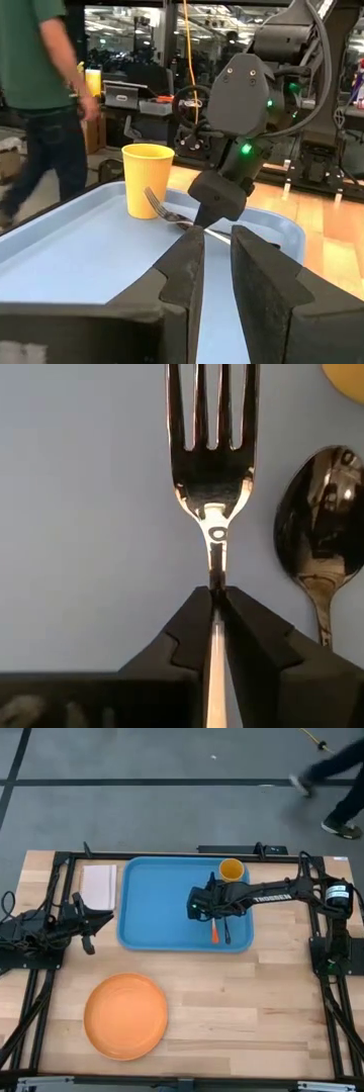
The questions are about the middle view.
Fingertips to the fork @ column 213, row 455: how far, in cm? Around 4.7 centimetres
